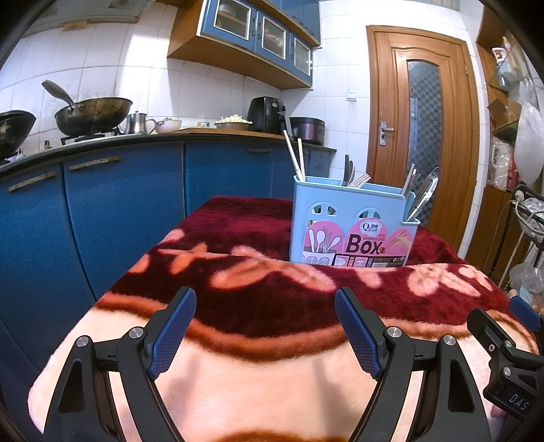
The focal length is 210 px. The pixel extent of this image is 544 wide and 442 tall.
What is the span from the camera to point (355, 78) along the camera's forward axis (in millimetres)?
1170

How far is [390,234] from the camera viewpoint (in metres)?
0.249

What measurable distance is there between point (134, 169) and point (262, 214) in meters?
0.383

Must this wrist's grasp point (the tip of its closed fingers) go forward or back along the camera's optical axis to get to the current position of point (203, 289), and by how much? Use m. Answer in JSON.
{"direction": "forward", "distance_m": 0.076}

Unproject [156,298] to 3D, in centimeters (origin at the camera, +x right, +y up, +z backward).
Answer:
(-11.2, -6.6, -18.5)

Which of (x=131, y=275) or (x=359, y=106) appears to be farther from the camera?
(x=359, y=106)

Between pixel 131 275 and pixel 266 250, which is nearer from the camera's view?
pixel 131 275

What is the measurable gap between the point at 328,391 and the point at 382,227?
0.207 meters

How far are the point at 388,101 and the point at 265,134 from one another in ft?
3.436

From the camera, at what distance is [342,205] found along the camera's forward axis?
23.9cm

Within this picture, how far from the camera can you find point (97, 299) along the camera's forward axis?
453mm

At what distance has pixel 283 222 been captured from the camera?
0.403 metres

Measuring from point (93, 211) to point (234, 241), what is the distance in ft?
1.364

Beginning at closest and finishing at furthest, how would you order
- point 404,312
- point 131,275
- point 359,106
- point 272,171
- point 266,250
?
point 404,312 → point 131,275 → point 266,250 → point 272,171 → point 359,106

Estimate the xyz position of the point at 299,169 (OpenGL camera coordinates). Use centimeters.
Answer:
(4.5, 9.0, -28.7)

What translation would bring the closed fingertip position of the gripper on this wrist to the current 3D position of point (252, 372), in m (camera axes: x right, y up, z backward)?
(-0.010, -0.063, 0.007)

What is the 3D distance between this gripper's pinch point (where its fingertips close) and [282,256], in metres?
0.189

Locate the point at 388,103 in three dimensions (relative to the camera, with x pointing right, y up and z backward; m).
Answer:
(0.866, 0.924, -1.109)

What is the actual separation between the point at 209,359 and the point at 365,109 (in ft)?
5.488

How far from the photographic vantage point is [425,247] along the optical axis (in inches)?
12.95

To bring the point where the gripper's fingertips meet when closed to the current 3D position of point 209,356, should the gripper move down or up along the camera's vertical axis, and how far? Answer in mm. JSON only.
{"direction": "down", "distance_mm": 57}

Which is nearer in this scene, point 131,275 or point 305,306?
point 305,306

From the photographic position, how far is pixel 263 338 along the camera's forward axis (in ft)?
0.506

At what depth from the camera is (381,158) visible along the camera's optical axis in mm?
1285

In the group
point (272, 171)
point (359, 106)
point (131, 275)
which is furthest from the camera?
point (359, 106)

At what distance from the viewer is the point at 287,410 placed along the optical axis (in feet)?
0.314

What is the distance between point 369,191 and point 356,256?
8.8 cm
